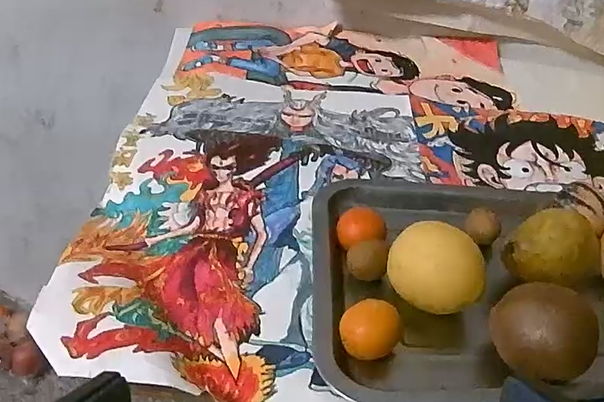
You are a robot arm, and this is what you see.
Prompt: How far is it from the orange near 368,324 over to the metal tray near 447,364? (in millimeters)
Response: About 56 mm

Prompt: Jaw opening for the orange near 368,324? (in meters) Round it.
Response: About 0.03 m

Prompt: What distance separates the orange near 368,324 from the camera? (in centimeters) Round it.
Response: About 31 cm

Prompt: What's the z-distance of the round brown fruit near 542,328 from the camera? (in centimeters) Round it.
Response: About 30 cm

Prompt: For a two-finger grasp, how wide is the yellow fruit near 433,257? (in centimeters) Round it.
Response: About 6 cm

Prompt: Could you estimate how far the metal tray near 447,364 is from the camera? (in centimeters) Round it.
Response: About 32 cm

